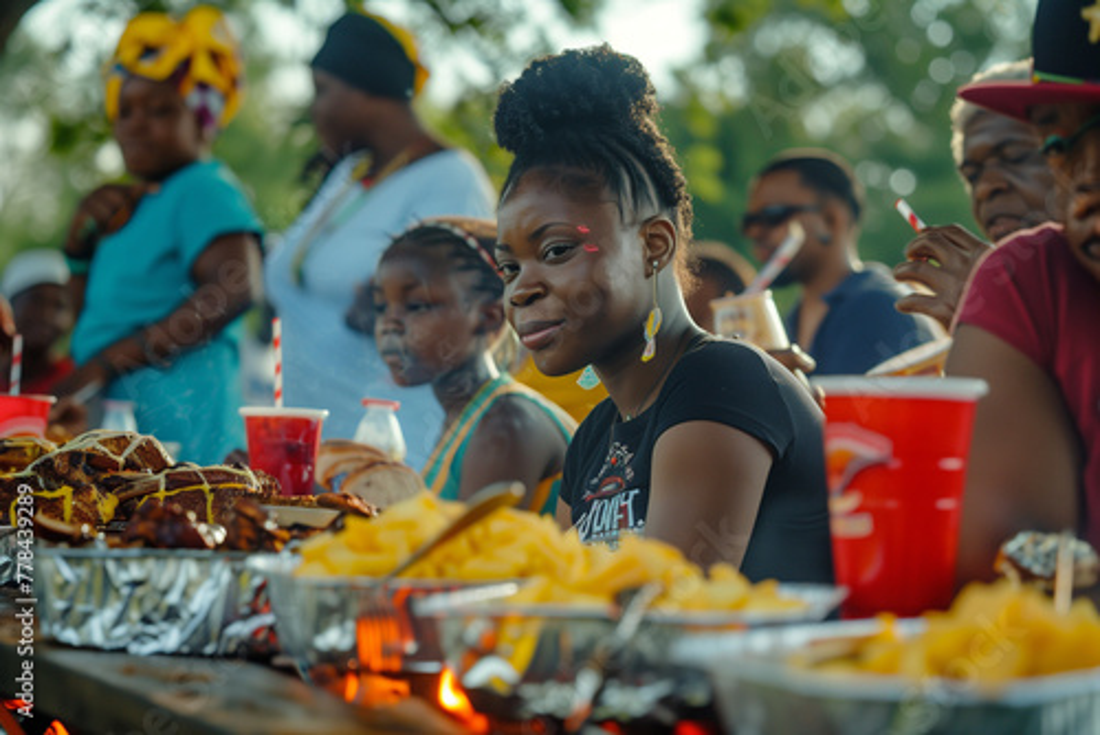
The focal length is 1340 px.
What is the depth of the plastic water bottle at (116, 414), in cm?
466.8
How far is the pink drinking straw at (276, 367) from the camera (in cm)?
361.8
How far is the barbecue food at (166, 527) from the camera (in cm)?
190.6
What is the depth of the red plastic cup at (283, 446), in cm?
335.2
